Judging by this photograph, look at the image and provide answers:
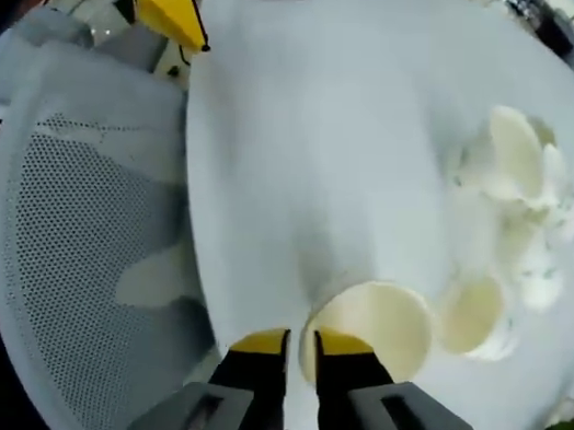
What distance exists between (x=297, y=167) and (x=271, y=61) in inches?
4.67

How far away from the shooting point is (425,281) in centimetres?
16.8

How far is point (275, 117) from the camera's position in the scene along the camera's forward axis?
0.619 ft

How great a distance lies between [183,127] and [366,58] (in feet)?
0.645

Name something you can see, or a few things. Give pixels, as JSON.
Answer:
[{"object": "white mesh chair", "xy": [80, 246]}]

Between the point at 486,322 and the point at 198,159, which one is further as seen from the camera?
the point at 198,159

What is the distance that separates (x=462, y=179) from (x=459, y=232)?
5.1 centimetres

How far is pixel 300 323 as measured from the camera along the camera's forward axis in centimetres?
17.3

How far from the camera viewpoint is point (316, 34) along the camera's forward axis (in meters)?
0.196

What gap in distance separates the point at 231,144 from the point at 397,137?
0.144 meters

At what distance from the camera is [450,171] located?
17.4 cm

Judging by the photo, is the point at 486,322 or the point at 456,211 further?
the point at 456,211

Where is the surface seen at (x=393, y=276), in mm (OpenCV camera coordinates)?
(87, 50, 171)

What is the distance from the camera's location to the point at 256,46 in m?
0.198

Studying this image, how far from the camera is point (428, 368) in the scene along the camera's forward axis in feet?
0.520

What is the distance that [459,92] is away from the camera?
181 mm

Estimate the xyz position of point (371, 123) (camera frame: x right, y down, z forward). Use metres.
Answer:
(0.073, -0.082, 0.183)
